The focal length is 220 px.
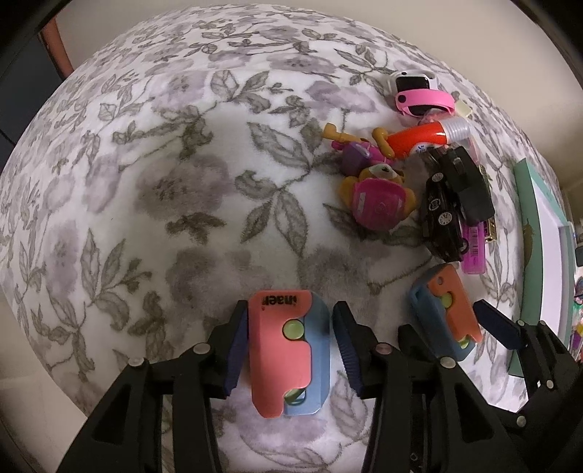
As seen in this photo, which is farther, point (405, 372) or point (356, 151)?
point (356, 151)

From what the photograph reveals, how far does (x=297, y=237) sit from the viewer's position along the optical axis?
13.3 cm

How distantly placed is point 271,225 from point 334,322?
0.07 meters

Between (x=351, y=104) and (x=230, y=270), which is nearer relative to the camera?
(x=230, y=270)

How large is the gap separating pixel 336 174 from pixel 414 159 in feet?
0.26

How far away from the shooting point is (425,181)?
15.4cm

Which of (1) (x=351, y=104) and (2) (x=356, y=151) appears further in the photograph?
(1) (x=351, y=104)

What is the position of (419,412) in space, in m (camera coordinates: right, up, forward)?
(0.053, -0.066, 0.062)

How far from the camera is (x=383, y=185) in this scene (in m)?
0.11

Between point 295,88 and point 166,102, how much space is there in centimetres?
12.3

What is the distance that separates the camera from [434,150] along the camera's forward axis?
5.59 inches

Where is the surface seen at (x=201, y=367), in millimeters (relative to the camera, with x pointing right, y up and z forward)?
(-32, -42, 67)

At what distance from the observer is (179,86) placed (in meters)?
0.16

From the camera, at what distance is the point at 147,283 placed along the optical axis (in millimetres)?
118

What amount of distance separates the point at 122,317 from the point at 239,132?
0.506ft

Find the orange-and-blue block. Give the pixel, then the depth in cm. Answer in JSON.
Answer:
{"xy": [444, 302], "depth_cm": 11.4}

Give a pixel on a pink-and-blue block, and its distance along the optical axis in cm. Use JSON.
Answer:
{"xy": [280, 345], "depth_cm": 10.1}

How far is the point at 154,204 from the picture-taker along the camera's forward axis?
13.0 cm

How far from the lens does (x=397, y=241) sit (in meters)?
0.14
